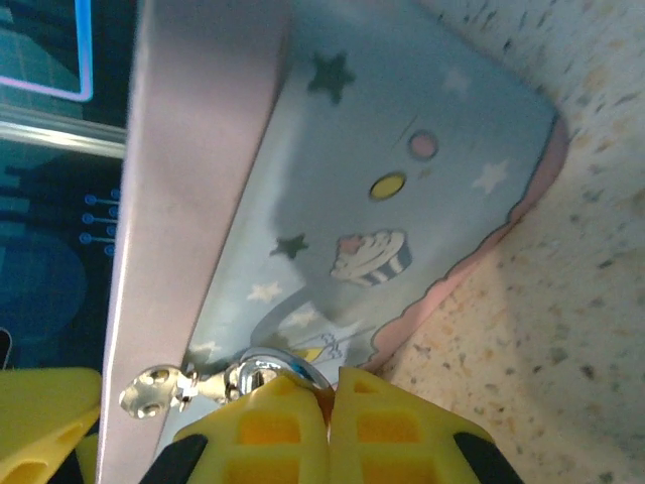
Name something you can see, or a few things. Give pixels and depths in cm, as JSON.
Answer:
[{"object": "padlock", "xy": [265, 366], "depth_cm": 8.9}]

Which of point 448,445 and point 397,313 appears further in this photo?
point 397,313

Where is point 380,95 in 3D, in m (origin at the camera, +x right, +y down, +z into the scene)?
(0.009, -0.023, 0.060)

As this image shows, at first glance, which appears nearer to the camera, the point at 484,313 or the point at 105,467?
the point at 484,313

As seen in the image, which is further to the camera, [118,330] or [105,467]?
[105,467]

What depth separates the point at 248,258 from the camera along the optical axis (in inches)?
2.89

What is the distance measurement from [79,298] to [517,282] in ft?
2.325

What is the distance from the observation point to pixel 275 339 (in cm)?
9.3

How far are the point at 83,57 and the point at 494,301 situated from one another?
0.704 meters

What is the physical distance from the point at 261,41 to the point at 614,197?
2.46 inches

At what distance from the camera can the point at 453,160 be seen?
71mm

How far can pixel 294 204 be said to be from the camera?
6.9 centimetres

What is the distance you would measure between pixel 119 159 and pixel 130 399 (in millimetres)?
769

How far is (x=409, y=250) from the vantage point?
0.277 feet

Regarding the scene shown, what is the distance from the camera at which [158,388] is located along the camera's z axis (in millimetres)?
88

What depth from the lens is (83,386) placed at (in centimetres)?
12.4

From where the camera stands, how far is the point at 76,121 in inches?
27.54

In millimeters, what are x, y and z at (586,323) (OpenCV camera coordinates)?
(46, 14, 69)
